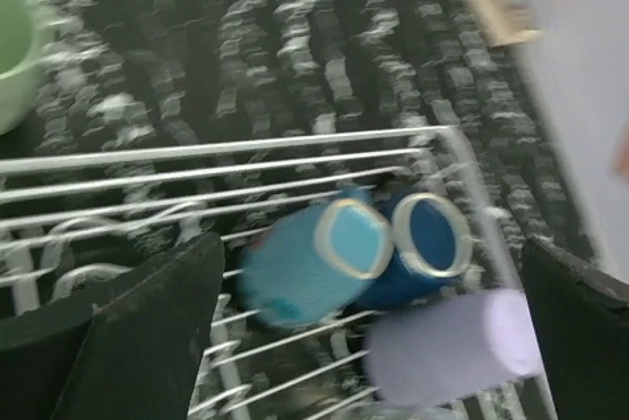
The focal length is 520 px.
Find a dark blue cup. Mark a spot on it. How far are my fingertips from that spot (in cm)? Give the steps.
Where the fingertips would meet: at (373, 250), depth ≈ 14.9 cm
Dark blue cup: at (429, 230), depth ≈ 40.7 cm
Ahead = object depth - fingertip depth = 40.7 - 14.9 = 25.8 cm
Right of the fingertips ≈ 4.0 cm
Down from the fingertips ≈ 1.8 cm
Total distance = √(ahead² + right² + down²) = √(25.8² + 4.0² + 1.8²) = 26.2 cm
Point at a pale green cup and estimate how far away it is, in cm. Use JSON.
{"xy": [4, 32], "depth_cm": 31.4}
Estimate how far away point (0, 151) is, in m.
0.350
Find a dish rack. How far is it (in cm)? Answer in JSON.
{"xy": [49, 227], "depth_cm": 35.1}
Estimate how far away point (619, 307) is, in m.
0.093
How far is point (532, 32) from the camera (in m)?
0.803
